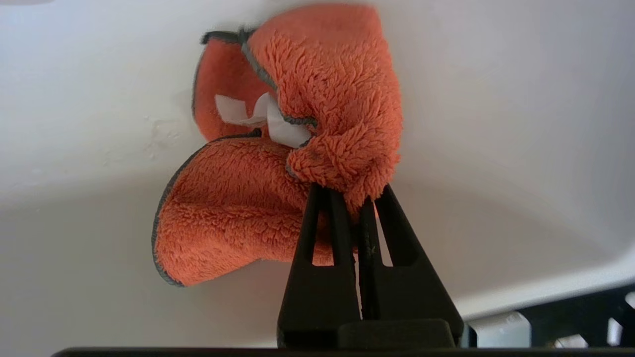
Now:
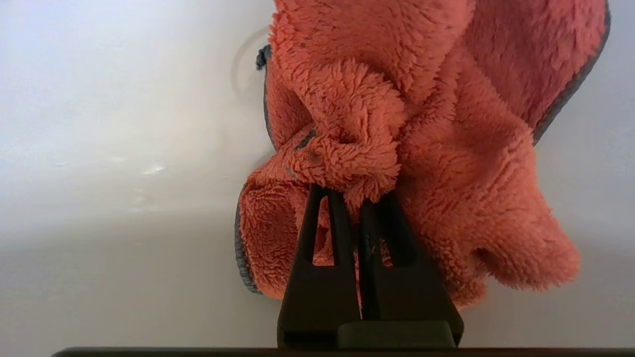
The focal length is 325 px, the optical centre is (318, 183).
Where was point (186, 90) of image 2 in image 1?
[70, 101]
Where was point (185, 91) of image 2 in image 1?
[69, 101]
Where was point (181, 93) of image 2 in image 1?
[66, 102]
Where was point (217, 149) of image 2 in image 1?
[98, 141]
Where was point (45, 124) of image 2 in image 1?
out of view
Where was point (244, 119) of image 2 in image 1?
[118, 119]
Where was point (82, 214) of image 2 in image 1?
out of view
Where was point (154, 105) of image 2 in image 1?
[43, 112]
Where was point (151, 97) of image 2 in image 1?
[41, 106]
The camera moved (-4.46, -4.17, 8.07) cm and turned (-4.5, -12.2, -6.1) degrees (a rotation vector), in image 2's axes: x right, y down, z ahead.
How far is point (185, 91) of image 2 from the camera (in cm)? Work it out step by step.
In image 1: (69, 101)
Lens distortion: small
Without the rotation = (69, 101) rotated by (4.5, 12.2, 6.1) degrees = (170, 65)
Parallax in y = 65 - 91 = -26 px
Pixels from centre = 65 - 183 = -118 px
Depth = (focal length * move down - pixels from centre * move ahead) / parallax = (325 * (-4.17) - (-118) * 8.07) / (-26) = (-1355.25 - (-952.26)) / (-26) = -402.99 / (-26) = 15.5 cm
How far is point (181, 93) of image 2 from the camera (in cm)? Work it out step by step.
In image 1: (66, 102)
Lens distortion: small
Without the rotation = (66, 102) rotated by (4.5, 12.2, 6.1) degrees = (168, 66)
Parallax in y = 66 - 93 = -27 px
Pixels from centre = 66 - 183 = -117 px
Depth = (focal length * move down - pixels from centre * move ahead) / parallax = (325 * (-4.17) - (-117) * 8.07) / (-27) = (-1355.25 - (-944.19)) / (-27) = -411.06 / (-27) = 15.2 cm
